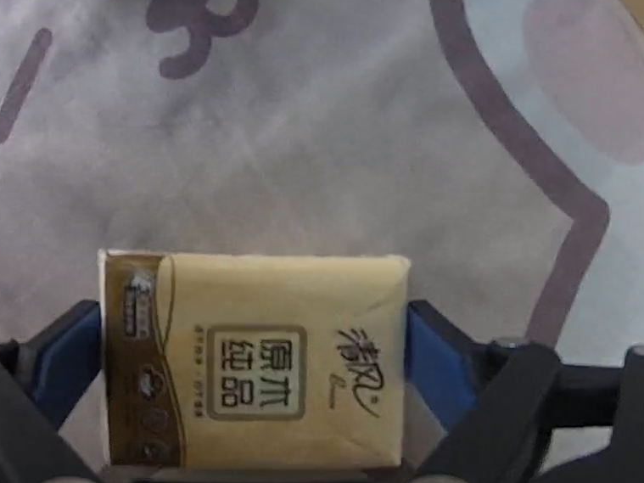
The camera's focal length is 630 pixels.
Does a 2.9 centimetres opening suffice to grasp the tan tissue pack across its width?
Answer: no
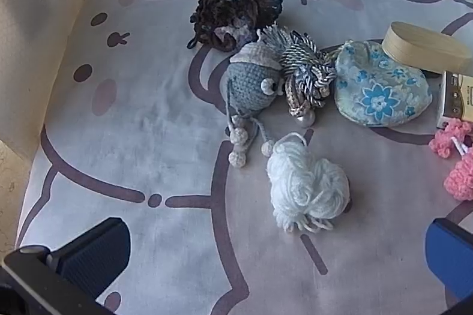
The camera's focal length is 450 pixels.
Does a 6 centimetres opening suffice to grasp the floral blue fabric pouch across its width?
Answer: no
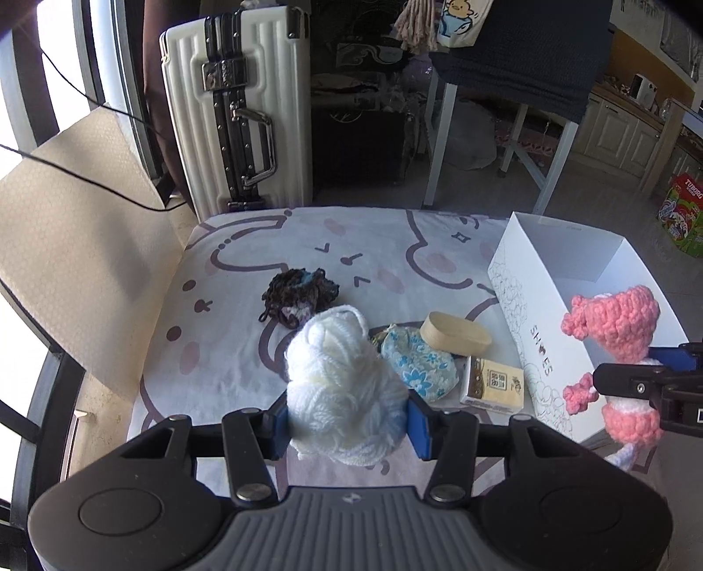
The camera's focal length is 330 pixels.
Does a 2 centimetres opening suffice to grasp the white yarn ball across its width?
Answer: no
